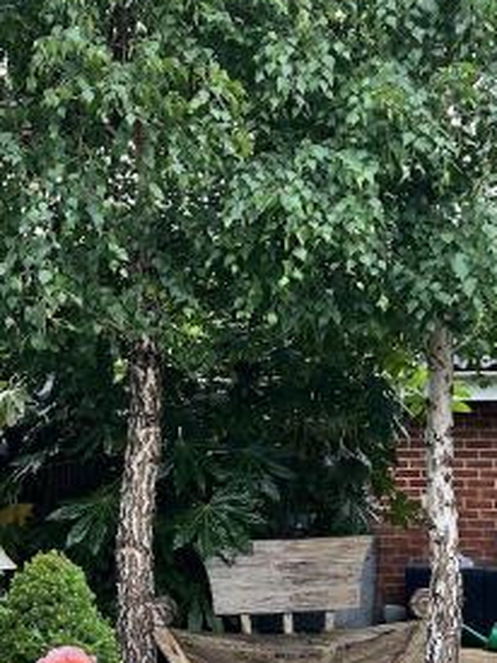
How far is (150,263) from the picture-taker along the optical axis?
14.5 ft

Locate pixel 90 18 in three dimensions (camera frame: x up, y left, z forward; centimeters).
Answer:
(117, 58, 379)

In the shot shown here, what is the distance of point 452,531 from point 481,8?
2.50 meters

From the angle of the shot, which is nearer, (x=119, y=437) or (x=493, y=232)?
(x=493, y=232)

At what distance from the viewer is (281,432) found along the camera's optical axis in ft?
19.5

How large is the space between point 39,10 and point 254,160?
3.41ft

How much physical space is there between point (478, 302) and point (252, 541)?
196 cm

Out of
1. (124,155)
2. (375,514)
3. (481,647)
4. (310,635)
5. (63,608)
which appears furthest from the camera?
(481,647)

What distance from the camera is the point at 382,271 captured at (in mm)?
4310

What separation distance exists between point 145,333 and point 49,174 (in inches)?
33.3

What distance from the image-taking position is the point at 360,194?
157 inches

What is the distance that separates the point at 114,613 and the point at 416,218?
98.3 inches

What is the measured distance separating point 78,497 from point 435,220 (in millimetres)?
2820

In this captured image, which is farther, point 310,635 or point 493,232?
point 310,635

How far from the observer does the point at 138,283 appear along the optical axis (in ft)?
14.2

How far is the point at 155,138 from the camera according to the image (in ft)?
13.1

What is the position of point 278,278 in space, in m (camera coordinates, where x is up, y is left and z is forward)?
(0.22, -0.13, 4.25)

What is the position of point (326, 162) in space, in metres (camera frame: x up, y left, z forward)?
(0.67, -0.31, 3.99)

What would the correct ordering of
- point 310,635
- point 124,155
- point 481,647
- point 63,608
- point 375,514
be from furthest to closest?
point 481,647 > point 375,514 > point 310,635 > point 124,155 > point 63,608

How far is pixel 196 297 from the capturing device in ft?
14.9

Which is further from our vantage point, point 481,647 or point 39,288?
point 481,647

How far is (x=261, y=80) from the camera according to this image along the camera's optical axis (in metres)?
3.98

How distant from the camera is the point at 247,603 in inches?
207
